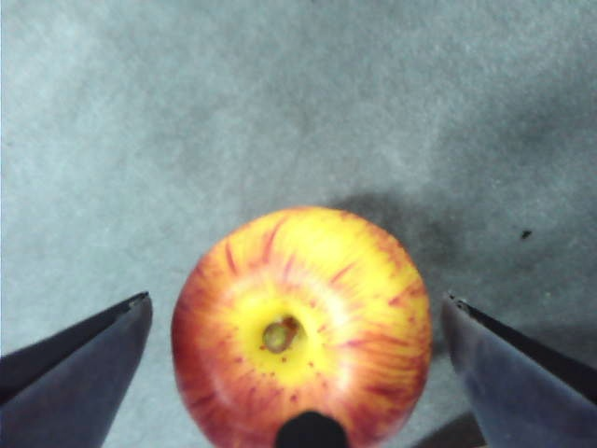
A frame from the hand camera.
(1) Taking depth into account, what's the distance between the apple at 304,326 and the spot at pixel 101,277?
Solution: 11.6 cm.
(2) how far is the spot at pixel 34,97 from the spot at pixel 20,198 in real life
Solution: 4.5 cm.
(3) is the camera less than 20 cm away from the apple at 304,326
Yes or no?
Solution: Yes.
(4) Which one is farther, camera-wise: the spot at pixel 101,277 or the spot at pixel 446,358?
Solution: The spot at pixel 101,277.
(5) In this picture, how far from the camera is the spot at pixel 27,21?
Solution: 18.5 cm.
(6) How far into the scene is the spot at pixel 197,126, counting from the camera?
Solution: 17.0 cm.
